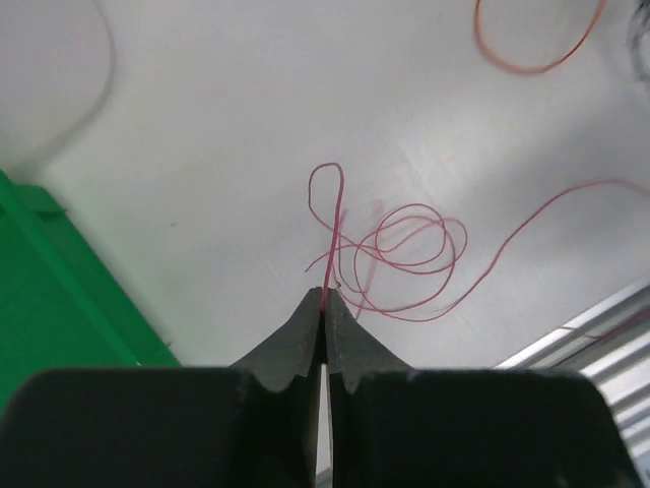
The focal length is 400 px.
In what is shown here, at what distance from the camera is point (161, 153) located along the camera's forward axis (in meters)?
0.35

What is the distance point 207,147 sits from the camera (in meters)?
0.34

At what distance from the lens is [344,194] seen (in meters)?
0.33

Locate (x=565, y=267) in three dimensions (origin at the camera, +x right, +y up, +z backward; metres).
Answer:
(0.201, -0.012, -0.311)

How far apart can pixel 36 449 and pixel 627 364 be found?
1.336 ft

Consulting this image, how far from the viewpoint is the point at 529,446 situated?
0.03 metres

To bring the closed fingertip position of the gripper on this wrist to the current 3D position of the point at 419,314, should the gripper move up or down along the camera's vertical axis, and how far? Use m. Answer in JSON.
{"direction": "down", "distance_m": 0.035}

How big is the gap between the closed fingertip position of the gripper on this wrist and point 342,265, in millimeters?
189

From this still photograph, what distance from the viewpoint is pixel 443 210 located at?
0.32m

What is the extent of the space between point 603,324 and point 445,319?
0.13 metres

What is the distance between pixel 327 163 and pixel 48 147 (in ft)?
0.81

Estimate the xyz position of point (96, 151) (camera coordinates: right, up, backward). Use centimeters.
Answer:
(-19.3, 9.0, -35.7)

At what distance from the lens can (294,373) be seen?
73 millimetres

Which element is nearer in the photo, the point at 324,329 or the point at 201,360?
the point at 324,329

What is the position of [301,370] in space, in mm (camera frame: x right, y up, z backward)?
(-2, -22, -75)

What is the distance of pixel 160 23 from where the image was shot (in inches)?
13.21

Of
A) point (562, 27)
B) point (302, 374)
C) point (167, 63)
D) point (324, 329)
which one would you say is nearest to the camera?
point (302, 374)

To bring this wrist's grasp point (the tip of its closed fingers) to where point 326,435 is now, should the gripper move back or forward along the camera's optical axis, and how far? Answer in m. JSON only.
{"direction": "back", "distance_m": 0.096}

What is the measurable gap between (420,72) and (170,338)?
31.4 cm

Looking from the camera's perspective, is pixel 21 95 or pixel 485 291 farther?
pixel 21 95

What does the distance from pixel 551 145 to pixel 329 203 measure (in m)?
0.18

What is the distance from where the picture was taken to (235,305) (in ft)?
1.17

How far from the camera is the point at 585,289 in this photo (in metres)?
0.31

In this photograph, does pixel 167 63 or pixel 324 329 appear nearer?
pixel 324 329

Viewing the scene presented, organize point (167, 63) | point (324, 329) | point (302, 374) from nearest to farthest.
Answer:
1. point (302, 374)
2. point (324, 329)
3. point (167, 63)

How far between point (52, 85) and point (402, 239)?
32.7 centimetres

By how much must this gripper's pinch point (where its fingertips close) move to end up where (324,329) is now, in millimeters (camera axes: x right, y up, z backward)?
(4, -3, 44)
